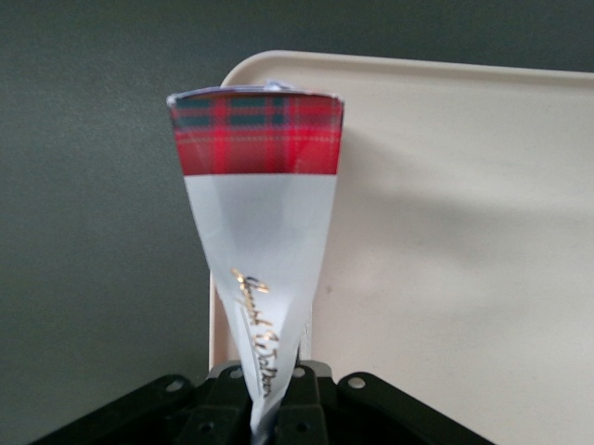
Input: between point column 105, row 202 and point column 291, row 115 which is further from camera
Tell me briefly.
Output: That would be point column 105, row 202.
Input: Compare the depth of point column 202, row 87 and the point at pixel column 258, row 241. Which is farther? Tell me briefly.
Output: Point column 202, row 87, by depth.
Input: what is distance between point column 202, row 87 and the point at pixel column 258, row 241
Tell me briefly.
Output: Estimated: 13.3 cm.
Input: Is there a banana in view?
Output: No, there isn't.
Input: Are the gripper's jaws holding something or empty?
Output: Holding something
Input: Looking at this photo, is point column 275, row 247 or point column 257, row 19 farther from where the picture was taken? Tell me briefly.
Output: That would be point column 257, row 19.
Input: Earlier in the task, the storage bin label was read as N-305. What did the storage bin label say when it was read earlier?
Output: The storage bin label said N-305.
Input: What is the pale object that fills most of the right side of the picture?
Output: It is a cream tray with rounded corners.
